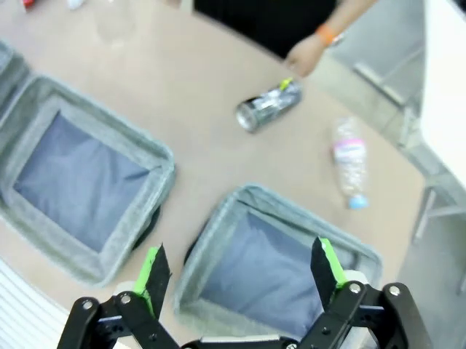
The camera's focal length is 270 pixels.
Query: Any idea how wide the dark crushed drink can is, in m?
Result: 0.047
Query: Estimate the distance from the camera to the dark crushed drink can. Give it in m.
Result: 0.418
